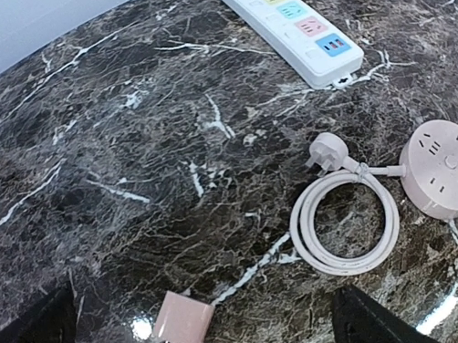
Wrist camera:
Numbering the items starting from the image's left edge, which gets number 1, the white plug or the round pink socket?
The white plug.
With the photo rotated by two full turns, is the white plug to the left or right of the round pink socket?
Left.
